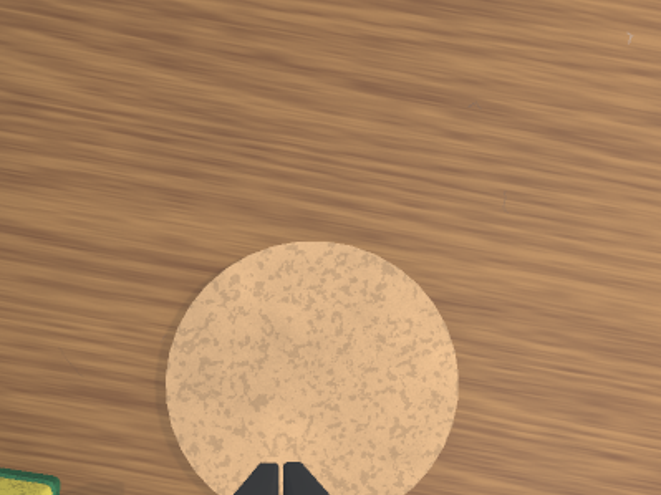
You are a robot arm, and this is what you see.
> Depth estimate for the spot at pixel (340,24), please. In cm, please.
The spot at pixel (340,24) sits about 18.1 cm away.
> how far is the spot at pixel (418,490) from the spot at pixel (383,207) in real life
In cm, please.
Best guess: 10.3 cm.
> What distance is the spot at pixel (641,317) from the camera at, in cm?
18.8 cm from the camera.
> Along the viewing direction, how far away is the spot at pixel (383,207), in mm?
The depth is 181 mm.
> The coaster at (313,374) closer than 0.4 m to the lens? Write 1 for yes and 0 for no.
1
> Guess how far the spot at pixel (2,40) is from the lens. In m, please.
It's roughly 0.170 m from the lens.
